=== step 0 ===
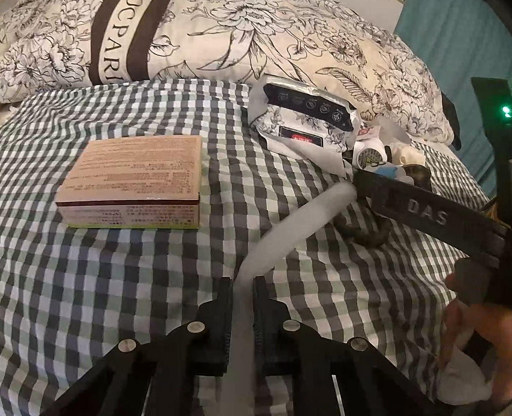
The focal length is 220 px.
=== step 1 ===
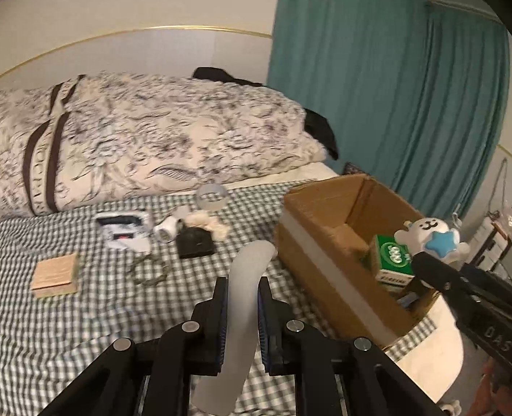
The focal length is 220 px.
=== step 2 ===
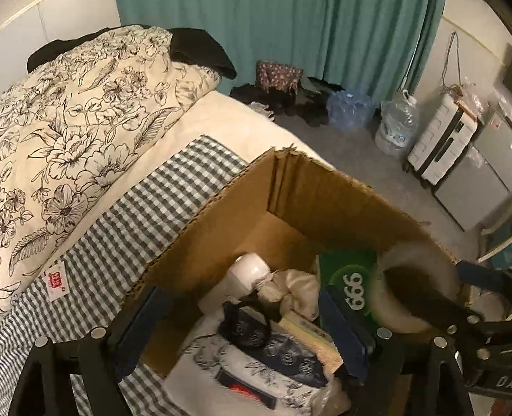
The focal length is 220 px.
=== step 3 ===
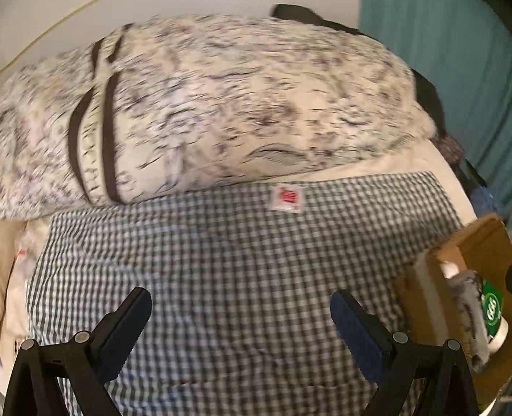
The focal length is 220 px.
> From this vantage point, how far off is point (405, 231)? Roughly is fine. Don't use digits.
Three hundred eighty millimetres
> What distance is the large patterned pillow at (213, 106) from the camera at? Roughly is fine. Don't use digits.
Four hundred three millimetres
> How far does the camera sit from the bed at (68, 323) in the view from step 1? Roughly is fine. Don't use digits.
Two hundred twenty-eight millimetres
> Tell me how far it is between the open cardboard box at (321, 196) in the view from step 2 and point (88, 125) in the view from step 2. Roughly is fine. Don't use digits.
Four hundred thirty millimetres
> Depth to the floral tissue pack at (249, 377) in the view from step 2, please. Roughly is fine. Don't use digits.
One hundred twenty-seven millimetres
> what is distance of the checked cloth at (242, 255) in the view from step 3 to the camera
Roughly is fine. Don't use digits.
Three hundred seventy-eight millimetres
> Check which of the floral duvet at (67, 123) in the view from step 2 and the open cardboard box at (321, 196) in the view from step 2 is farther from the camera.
The floral duvet
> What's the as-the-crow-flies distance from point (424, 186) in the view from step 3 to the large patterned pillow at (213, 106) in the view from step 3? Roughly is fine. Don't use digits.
Five hundred ten millimetres
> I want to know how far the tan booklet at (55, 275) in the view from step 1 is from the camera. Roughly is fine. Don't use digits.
Two hundred sixty-seven millimetres
